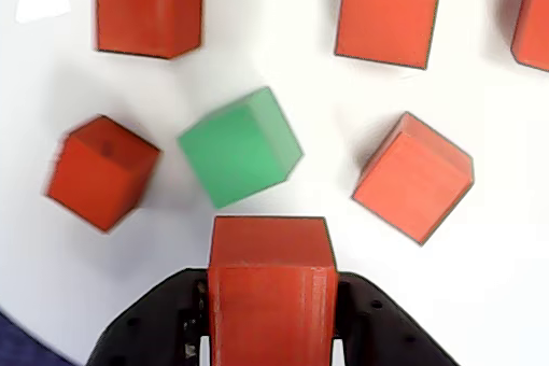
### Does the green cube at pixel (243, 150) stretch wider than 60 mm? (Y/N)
N.

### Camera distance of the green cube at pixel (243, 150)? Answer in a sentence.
That's 147 mm.

